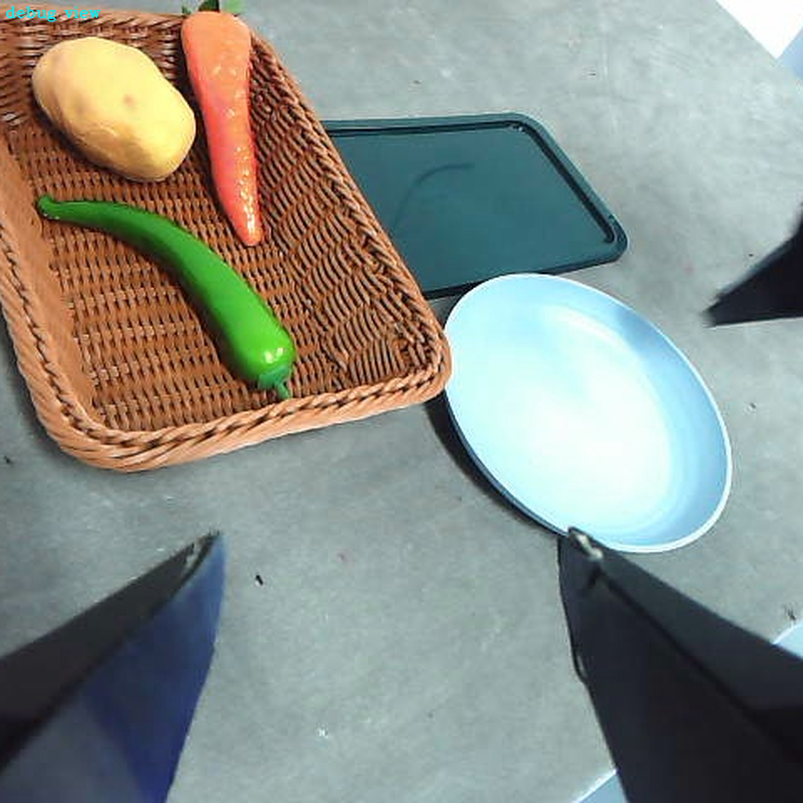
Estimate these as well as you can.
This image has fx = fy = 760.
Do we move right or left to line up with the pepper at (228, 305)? Left
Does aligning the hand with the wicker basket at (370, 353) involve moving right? No
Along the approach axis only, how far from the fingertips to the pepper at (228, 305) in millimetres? ~250 millimetres
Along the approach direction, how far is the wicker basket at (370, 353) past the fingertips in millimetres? ~272 millimetres
